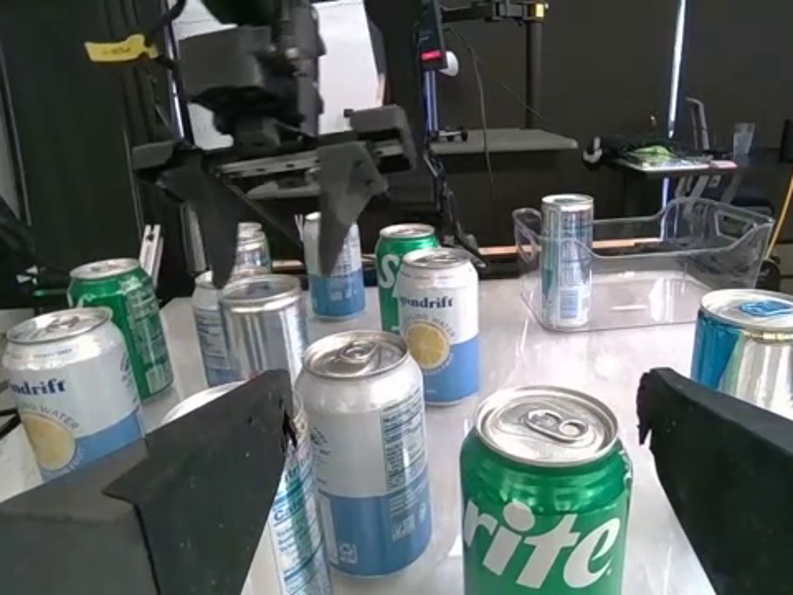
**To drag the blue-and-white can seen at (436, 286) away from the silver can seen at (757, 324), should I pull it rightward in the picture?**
no

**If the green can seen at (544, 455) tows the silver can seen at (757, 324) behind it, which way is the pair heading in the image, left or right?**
left

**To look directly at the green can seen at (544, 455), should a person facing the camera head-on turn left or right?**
left

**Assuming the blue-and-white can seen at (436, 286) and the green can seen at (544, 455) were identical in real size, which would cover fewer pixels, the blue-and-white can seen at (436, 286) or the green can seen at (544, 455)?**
the blue-and-white can

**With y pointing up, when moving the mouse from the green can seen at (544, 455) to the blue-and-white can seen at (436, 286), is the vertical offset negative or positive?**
positive

